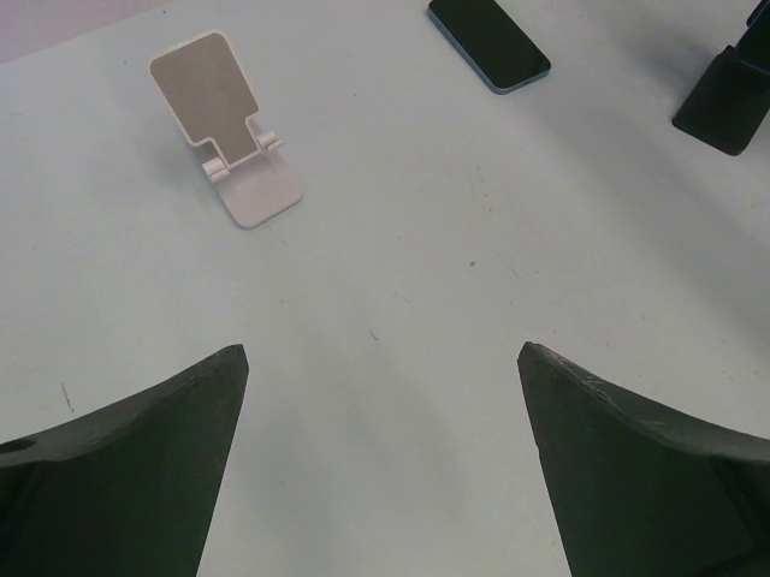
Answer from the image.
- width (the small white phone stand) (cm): 5.4
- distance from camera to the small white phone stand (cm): 35.0
